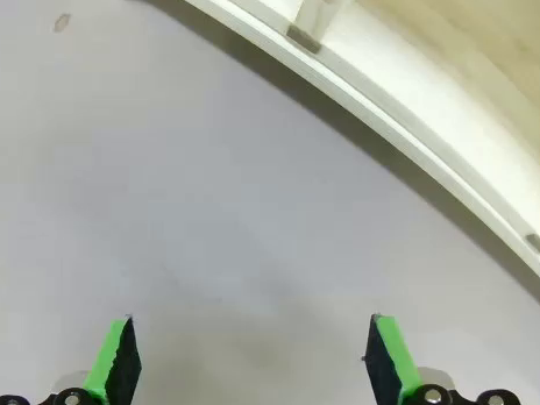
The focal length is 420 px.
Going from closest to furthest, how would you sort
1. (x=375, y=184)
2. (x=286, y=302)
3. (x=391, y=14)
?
1. (x=391, y=14)
2. (x=286, y=302)
3. (x=375, y=184)

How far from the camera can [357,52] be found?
21.5 centimetres

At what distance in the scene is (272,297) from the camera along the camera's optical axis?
255mm

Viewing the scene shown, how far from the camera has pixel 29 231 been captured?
23.1 centimetres

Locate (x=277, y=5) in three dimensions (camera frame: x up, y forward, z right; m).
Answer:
(0.107, 0.214, 0.005)

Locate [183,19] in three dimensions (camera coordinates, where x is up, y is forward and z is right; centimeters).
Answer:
(13.0, 27.6, -6.0)

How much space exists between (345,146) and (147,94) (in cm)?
13.6

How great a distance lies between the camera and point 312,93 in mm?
284

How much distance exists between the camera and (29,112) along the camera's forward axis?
0.243 meters

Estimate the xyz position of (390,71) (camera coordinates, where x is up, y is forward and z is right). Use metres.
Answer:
(0.071, 0.217, 0.066)

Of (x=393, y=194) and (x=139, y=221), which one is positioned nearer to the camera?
(x=139, y=221)

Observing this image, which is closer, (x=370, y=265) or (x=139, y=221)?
(x=139, y=221)

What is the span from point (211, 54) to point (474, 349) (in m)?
0.284

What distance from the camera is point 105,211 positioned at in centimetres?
24.3

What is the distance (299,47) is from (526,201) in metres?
0.162

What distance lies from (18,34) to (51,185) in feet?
0.397

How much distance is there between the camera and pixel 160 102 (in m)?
0.262

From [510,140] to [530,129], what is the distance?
2.3 centimetres

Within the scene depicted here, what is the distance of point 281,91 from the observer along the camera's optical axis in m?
0.280

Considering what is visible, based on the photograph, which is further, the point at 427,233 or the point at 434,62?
the point at 427,233

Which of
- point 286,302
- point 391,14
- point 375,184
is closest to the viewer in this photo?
point 391,14

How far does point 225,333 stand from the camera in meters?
0.245

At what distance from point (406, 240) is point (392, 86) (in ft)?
0.367
